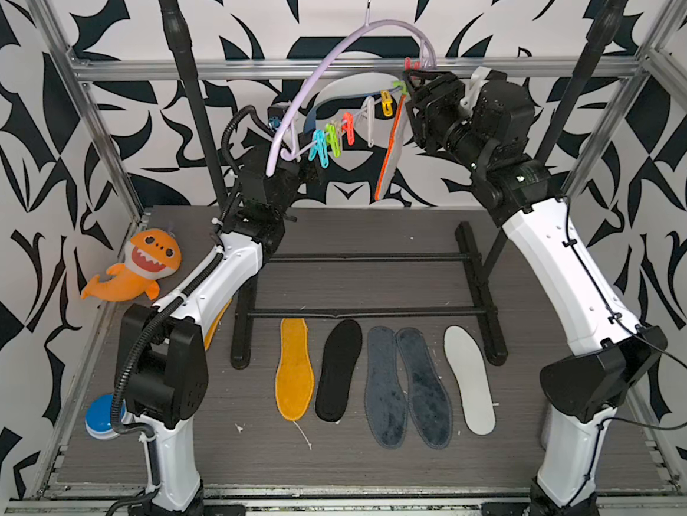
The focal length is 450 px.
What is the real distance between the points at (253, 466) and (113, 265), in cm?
55.1
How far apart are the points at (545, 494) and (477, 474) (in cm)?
17.1
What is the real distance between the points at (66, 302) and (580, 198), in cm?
129.1
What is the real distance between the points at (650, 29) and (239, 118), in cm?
87.1
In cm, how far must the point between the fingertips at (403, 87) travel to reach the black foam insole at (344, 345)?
54.1
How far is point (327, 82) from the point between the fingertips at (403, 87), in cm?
14.8
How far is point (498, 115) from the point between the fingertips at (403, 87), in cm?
21.5
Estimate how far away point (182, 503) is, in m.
0.632
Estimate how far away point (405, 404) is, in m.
0.893
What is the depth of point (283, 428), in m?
0.868
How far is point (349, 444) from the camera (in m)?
0.852
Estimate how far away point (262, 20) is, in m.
0.887
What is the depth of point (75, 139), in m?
0.989
